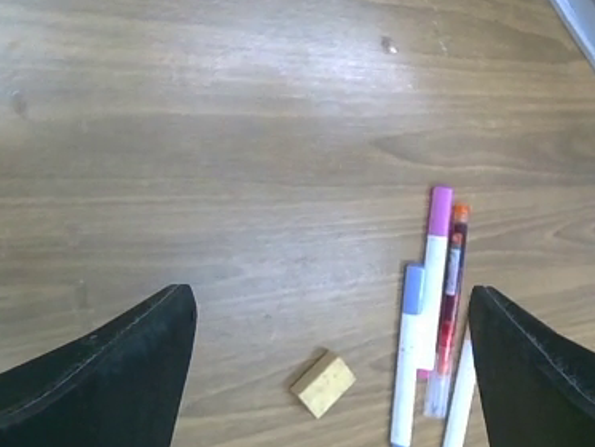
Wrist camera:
Question: If the image were flipped left-to-right, on which side of the tan eraser would the pink cap located at (442, 195) be, right or left?
Answer: Left.

Question: Would a coin placed midway between the tan eraser and the pink cap located at (442, 195) be on the left of the pink cap located at (442, 195) in the photo?
Answer: Yes.

